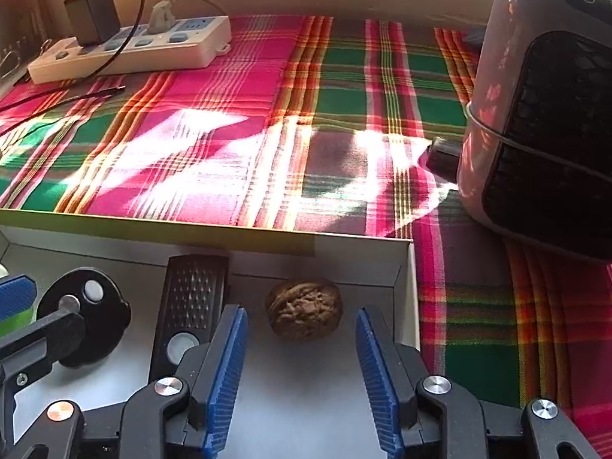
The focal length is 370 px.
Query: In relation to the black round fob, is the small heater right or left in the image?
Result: Right
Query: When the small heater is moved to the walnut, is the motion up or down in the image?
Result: Down
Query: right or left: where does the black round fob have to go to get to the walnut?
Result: Right
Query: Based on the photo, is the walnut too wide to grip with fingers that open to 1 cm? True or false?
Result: True
